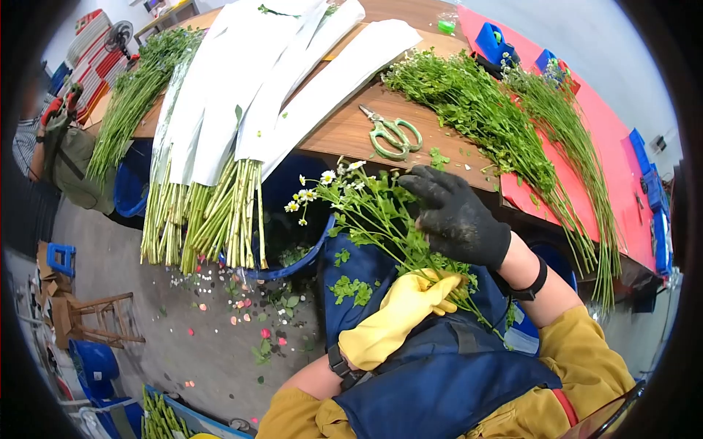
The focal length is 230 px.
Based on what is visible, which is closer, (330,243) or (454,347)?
(454,347)

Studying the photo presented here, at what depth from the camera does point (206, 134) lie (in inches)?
13.36

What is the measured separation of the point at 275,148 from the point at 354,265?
0.308 meters

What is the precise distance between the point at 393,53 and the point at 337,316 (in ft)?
2.072

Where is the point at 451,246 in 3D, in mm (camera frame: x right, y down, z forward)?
(131, 37, 256)

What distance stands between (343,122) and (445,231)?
31.0cm

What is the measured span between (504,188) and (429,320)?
0.298 m

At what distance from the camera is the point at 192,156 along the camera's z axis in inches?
14.96

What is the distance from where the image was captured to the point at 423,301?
0.285m

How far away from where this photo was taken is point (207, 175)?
1.127 ft

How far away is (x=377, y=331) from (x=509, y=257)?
19.7cm

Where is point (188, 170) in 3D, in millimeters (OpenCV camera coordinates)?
(-335, -100, 384)

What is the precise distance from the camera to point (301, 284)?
1.056 metres

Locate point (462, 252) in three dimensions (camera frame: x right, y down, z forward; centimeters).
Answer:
(14.0, 4.2, 24.2)

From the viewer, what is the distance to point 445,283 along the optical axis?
292 mm

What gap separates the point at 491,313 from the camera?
1.275ft

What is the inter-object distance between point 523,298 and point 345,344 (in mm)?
264

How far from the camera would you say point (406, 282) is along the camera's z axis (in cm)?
30.7

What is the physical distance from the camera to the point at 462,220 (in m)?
0.235
